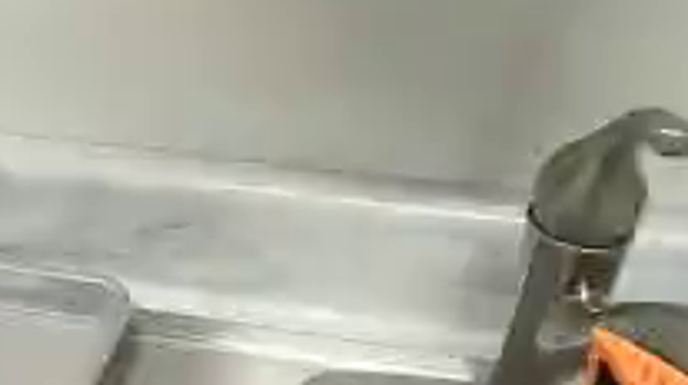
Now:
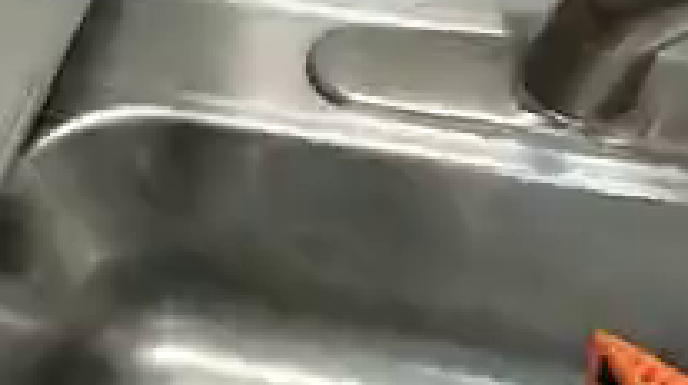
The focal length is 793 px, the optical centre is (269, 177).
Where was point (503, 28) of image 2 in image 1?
[461, 373]
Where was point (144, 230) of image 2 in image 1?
out of view
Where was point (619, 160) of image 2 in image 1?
out of view
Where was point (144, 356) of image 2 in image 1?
out of view
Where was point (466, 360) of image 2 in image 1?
out of view
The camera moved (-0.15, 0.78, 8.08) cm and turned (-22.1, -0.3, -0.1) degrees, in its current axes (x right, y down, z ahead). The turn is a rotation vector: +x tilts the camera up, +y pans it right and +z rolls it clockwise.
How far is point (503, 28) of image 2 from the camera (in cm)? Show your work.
Match in image 1: (461, 373)
Lens distortion: small
Corrected for the turn = (461, 373) rotated by (22.1, 0.3, 0.1) degrees = (462, 63)
Parallax in x = 462 - 503 = -41 px
Pixels from centre = 462 - 269 = 193 px
Depth = (focal length * move right - pixels from centre * move ahead) / parallax = (793 * (-0.15) - 193 * 8.08) / (-41) = (-118.95 - 1559.44) / (-41) = -1678.39 / (-41) = 40.9 cm
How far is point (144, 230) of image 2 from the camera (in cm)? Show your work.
Match in image 1: out of view, so can't triangulate
Depth by eye ~ 46.2 cm
